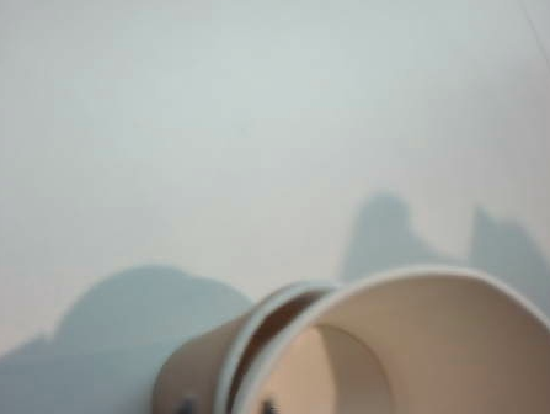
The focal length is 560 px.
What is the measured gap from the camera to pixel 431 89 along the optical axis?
1.192 feet

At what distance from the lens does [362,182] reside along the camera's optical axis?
312 millimetres

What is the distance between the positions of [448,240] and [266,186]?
124 millimetres

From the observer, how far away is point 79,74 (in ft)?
0.812

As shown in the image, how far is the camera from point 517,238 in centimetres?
36.5

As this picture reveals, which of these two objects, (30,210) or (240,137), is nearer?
(30,210)

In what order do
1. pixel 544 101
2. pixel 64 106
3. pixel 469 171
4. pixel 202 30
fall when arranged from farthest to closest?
pixel 544 101 > pixel 469 171 > pixel 202 30 > pixel 64 106

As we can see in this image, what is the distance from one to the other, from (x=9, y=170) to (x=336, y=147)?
0.165 meters

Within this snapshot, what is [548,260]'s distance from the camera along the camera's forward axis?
0.374 meters

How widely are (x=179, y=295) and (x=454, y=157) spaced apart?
20.6 centimetres

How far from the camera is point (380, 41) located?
0.352 metres

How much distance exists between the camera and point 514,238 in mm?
364

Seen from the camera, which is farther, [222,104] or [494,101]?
[494,101]

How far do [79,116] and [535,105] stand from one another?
13.08 inches

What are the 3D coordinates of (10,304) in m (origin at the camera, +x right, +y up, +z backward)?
(-0.098, -0.036, -0.210)

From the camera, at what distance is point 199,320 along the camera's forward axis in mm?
244

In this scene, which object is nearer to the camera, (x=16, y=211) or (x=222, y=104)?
(x=16, y=211)

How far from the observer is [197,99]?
274 millimetres

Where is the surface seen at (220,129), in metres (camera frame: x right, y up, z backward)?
(-0.027, 0.038, -0.275)

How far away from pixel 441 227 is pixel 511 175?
84 mm

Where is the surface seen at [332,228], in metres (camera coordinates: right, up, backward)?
(0.030, -0.011, -0.293)

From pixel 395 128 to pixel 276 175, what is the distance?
0.094 metres

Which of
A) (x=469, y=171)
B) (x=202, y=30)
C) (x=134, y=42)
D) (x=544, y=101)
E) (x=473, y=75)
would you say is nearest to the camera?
(x=134, y=42)
